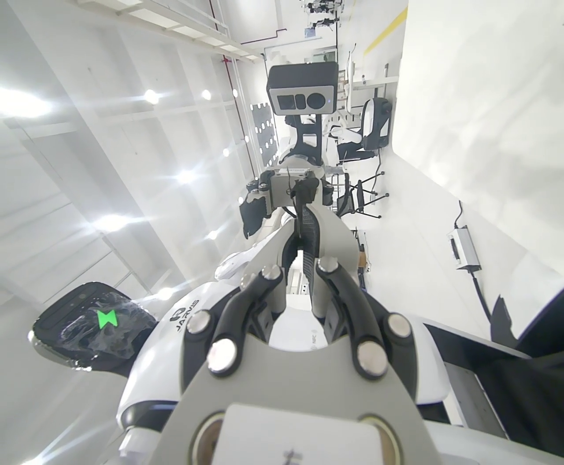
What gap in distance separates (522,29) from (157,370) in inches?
28.54

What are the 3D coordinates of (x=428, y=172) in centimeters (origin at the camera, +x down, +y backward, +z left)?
(-9.8, -42.4, -28.1)

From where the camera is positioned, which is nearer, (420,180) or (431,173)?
(431,173)

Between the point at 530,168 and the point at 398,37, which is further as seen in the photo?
the point at 398,37

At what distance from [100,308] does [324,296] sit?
0.67 m

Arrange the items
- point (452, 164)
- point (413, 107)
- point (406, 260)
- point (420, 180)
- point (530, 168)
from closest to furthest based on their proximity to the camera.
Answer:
point (530, 168)
point (452, 164)
point (413, 107)
point (420, 180)
point (406, 260)

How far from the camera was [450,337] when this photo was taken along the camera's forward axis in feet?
1.64

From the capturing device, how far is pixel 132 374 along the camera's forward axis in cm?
39.3

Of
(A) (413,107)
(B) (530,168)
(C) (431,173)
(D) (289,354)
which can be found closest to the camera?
(D) (289,354)

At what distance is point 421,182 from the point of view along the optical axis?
76.99 inches

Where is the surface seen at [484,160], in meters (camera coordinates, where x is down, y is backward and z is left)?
(-0.080, -0.277, -0.261)

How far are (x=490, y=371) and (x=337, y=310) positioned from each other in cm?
73.2

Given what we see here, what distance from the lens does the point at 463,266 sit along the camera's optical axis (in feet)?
4.17

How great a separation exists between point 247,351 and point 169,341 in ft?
1.50

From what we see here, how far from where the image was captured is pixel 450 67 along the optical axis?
1.135ft

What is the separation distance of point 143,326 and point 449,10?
945 mm

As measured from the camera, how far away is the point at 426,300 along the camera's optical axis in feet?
6.24

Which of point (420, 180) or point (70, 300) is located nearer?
point (70, 300)

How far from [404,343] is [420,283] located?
7.922ft

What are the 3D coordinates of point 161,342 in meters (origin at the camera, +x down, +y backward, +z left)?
(0.252, -0.396, 0.276)

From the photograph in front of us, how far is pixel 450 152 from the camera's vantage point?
349mm

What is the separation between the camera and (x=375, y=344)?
0.06 metres

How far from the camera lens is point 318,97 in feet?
0.67
